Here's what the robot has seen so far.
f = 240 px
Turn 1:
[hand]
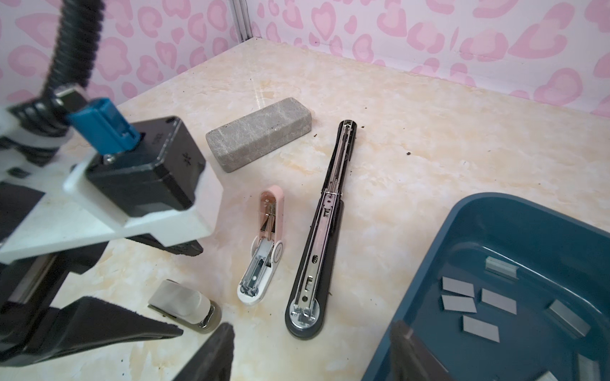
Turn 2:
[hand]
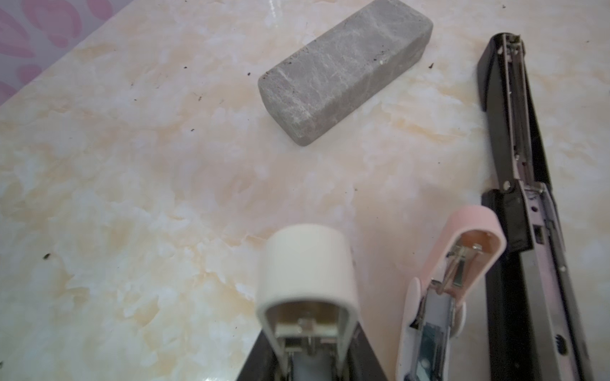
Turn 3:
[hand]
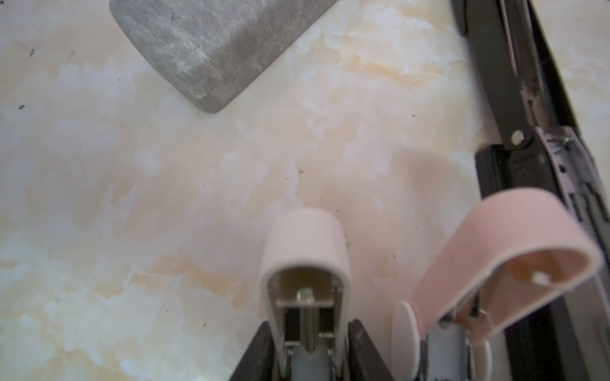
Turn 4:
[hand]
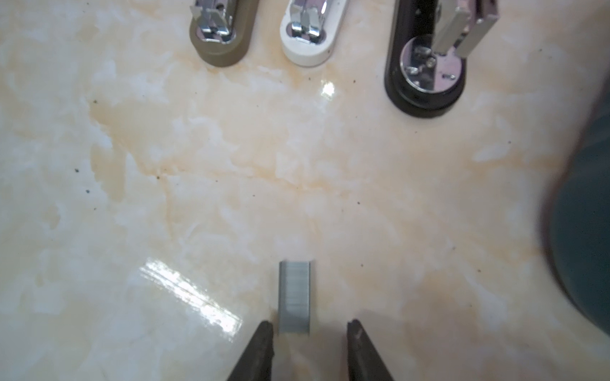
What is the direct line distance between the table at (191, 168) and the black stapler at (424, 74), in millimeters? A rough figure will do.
Around 115 mm, point to point.
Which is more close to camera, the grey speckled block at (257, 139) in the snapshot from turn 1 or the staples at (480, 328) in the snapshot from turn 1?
That would be the staples.
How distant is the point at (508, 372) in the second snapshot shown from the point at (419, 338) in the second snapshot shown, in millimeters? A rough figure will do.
Looks like 51 mm.
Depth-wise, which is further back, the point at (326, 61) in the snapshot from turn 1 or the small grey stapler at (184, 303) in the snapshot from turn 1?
the point at (326, 61) in the snapshot from turn 1
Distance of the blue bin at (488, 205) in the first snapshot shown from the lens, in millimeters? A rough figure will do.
The blue bin at (488, 205) in the first snapshot shown sits about 218 mm away.
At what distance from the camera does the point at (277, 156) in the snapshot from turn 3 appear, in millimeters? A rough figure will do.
About 134 mm from the camera.
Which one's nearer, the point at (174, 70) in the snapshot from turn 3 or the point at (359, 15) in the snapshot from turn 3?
The point at (174, 70) in the snapshot from turn 3 is in front.
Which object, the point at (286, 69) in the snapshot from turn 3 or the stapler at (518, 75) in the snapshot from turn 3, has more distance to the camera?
The point at (286, 69) in the snapshot from turn 3 is further away.
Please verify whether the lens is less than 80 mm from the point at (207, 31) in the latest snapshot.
no
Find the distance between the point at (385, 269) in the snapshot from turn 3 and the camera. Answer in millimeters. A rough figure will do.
It's roughly 114 mm from the lens.
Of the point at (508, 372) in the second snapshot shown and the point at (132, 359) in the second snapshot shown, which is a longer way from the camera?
Probably the point at (132, 359) in the second snapshot shown.
